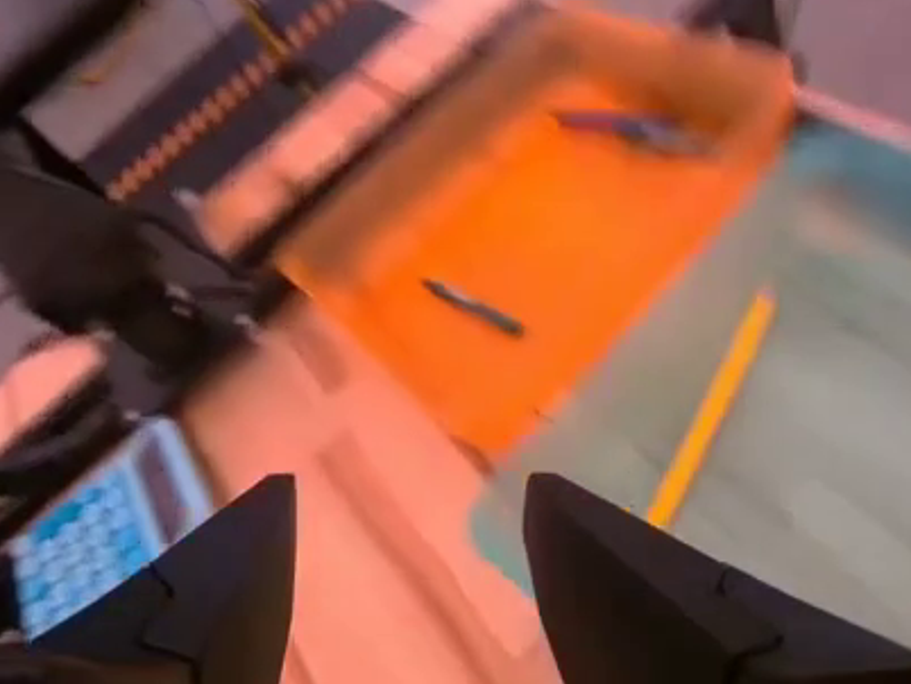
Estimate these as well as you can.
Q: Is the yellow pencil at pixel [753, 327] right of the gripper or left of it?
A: right
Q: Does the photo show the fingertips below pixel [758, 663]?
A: no
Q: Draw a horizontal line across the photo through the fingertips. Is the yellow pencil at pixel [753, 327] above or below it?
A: above
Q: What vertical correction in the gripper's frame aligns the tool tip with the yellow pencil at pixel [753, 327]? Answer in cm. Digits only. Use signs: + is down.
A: 5.5
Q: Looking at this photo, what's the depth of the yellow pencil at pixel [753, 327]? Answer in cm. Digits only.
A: 38.0
